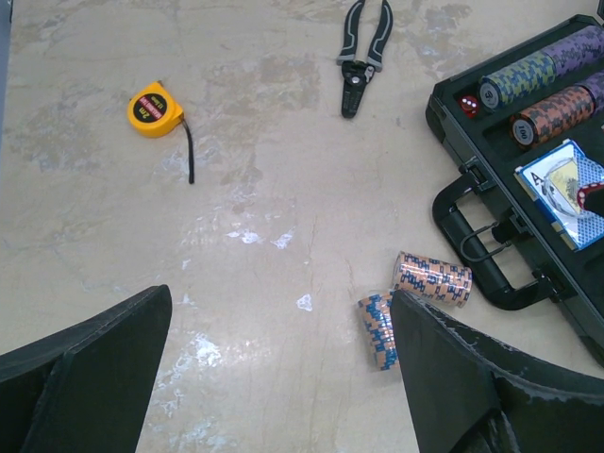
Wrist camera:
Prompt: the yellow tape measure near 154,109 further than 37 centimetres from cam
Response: yep

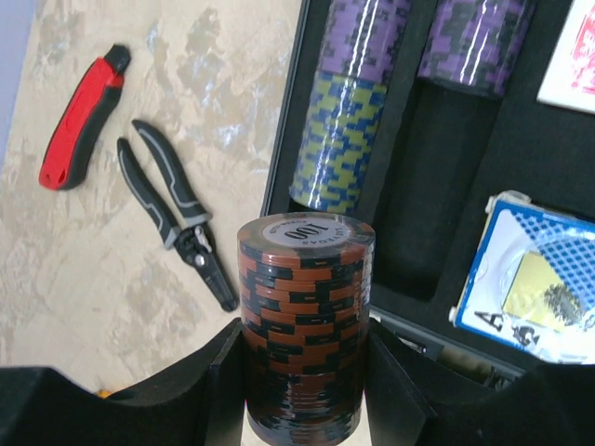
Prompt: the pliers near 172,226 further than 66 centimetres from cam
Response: nope

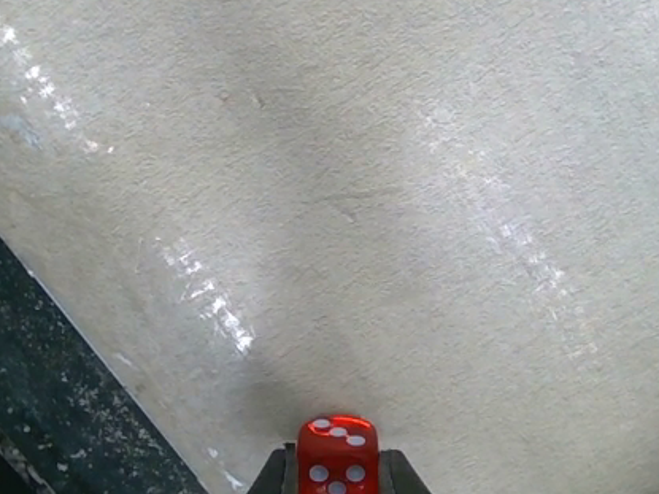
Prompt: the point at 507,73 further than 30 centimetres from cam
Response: nope

